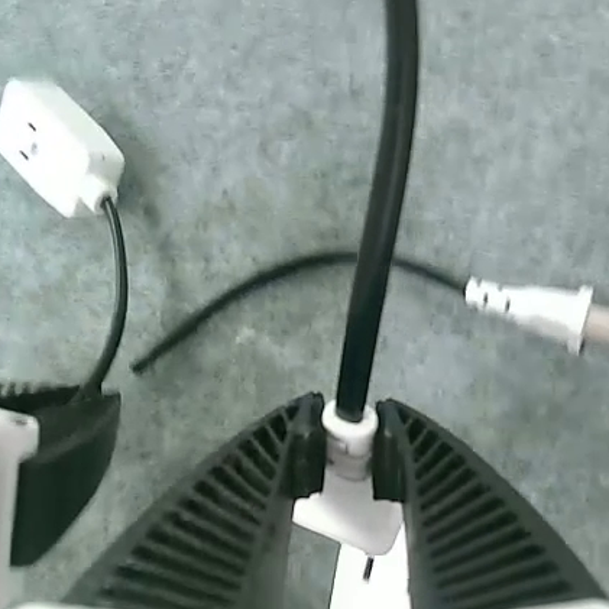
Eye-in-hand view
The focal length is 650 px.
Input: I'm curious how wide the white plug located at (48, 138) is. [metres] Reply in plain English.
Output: 0.032 meters
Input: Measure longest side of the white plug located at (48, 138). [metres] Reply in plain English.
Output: Maybe 0.055 meters.
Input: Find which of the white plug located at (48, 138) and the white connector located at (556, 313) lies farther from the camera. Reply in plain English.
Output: The farther one is the white plug.
